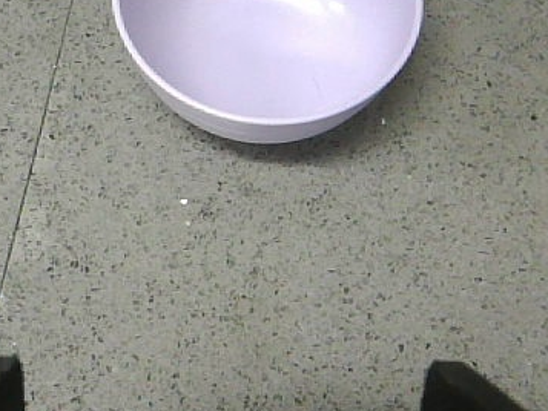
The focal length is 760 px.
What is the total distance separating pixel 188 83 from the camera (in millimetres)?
357

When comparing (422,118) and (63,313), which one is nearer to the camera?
(63,313)

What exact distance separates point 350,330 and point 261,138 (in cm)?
9.2

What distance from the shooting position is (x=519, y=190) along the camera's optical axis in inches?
14.49

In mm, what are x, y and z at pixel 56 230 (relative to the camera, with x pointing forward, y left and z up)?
(337, 98, -11)

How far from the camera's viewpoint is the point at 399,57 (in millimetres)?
322

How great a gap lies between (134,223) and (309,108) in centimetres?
10.0

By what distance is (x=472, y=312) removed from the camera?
1.117 feet

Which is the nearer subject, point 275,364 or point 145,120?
point 275,364

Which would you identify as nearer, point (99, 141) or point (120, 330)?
point (120, 330)

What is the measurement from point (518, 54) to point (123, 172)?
210mm

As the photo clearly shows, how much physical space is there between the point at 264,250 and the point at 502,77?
0.510 feet

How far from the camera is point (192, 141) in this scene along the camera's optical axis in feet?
1.186

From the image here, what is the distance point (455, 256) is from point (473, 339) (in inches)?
1.51

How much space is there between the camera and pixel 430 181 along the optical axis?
36.6cm

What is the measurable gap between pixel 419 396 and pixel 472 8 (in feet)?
0.686

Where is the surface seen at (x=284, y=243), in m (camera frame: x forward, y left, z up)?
(0.345, -0.005, -0.017)

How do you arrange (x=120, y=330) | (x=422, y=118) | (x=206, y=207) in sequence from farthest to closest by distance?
(x=422, y=118) > (x=206, y=207) > (x=120, y=330)

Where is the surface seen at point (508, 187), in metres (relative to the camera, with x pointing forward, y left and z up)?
(0.368, -0.110, 0.008)

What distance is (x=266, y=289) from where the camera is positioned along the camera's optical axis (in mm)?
335

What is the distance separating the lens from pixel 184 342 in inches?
12.66

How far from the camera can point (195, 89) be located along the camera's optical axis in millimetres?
358

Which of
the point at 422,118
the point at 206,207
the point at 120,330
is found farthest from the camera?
the point at 422,118
